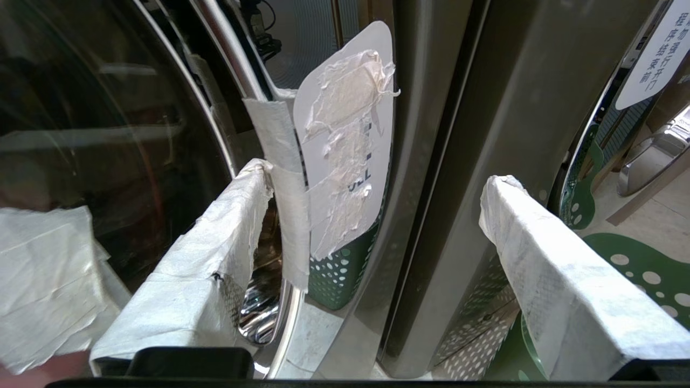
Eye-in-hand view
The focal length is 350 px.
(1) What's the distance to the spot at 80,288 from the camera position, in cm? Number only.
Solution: 11.1
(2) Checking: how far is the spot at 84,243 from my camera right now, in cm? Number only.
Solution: 10.6
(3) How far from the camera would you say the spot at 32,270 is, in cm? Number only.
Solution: 9.8
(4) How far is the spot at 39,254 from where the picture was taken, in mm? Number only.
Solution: 98
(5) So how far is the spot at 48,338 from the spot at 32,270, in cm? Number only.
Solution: 2.7
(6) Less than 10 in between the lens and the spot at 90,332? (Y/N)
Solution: Y.
